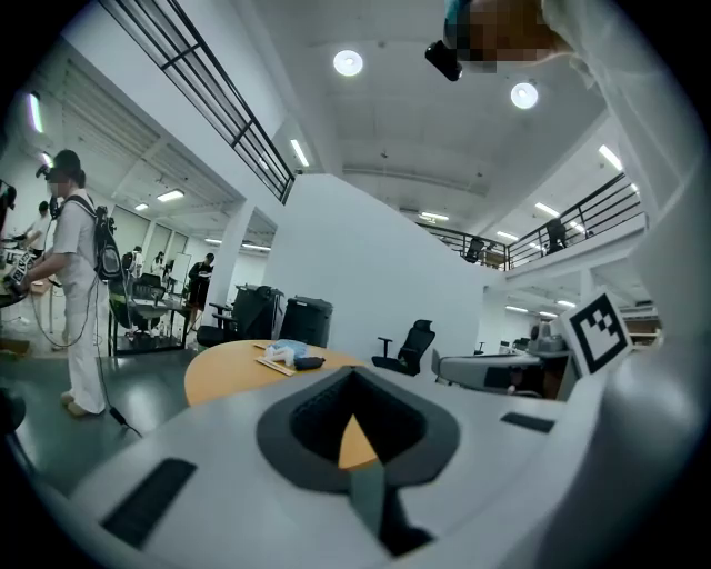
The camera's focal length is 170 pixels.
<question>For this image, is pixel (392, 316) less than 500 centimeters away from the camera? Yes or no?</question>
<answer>yes</answer>
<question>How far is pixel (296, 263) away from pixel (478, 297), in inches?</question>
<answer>122.1 inches</answer>
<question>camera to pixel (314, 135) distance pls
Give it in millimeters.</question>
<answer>3400 millimeters</answer>
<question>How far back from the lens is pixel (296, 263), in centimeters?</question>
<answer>278.2 centimeters</answer>
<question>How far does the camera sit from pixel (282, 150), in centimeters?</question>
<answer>416.4 centimeters</answer>
